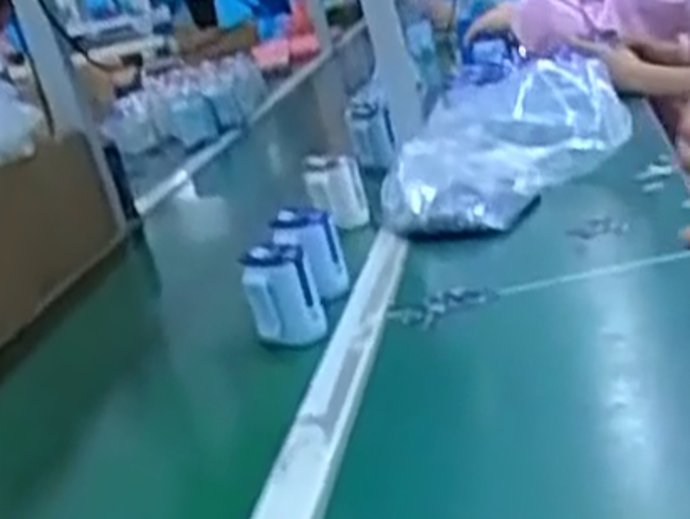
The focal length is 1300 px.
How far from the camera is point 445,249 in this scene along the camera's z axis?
4.444ft

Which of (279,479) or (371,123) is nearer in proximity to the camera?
(279,479)

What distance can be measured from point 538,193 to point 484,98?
0.765 ft

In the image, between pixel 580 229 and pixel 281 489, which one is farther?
pixel 580 229

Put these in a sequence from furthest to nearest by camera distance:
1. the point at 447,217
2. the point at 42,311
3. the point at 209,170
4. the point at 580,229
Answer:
the point at 209,170 → the point at 42,311 → the point at 447,217 → the point at 580,229

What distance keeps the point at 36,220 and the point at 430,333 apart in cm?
68.3

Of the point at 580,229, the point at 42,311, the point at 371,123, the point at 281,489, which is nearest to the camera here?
the point at 281,489

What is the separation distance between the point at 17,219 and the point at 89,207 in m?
0.216

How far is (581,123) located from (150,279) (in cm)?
69.1

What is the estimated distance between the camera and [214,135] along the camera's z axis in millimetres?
2617

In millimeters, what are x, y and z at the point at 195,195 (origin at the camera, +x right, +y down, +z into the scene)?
(-273, -117, 2458)

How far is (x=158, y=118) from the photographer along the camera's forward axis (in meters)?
2.650

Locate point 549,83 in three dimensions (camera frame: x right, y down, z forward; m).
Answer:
(0.236, -0.204, 1.484)

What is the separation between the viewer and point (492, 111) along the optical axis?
5.099ft

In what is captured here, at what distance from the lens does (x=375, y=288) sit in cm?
118.9

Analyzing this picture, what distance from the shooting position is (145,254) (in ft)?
6.195

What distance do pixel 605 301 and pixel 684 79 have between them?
87.9cm

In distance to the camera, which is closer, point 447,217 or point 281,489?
point 281,489

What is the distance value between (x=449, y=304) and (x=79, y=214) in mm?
744

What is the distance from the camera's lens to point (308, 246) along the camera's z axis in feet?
4.017

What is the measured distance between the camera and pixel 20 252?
60.58 inches

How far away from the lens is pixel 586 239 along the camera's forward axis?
1235 mm

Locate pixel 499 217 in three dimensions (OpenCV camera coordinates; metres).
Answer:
(0.163, -0.045, 1.362)
